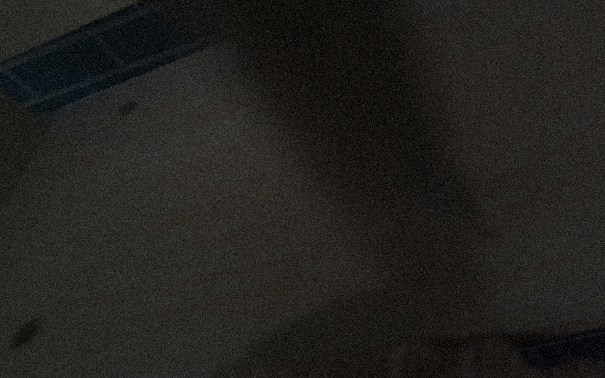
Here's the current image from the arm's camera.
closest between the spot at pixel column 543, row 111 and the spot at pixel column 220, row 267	the spot at pixel column 543, row 111
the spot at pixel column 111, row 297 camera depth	5.3 inches
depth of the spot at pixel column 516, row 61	4.0 inches
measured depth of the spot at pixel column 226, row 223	5.2 inches
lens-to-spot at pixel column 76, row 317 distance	5.4 inches
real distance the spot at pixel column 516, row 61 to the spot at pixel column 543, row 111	0.9 inches
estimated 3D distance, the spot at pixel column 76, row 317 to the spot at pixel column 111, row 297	0.5 inches
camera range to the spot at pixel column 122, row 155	7.1 inches
